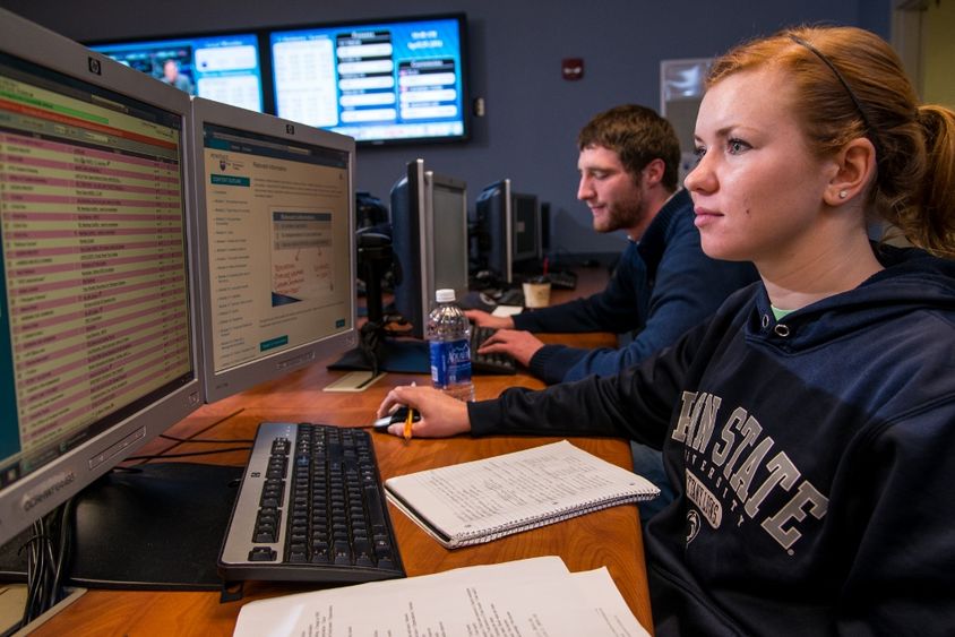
1. Along the viewing direction, how far away is the black keyboard at (x=311, y=510), in m?
about 1.08 m
2. Along the viewing direction, how far away is the computer monitor at (x=270, y=244), in m?
about 1.39 m
3. Along the viewing direction, how far away is point (x=814, y=501), in m?
about 1.07 m
4. Along the viewing direction, how far away is the man in blue shirt at (x=644, y=268), in m?
about 2.20 m
5. Along the viewing direction, how far away is the spiral notebook at (x=514, y=492), in m?
about 1.18 m
6. Along the viewing direction, how far away is the yellow pen at (x=409, y=419), in m?
about 1.40 m
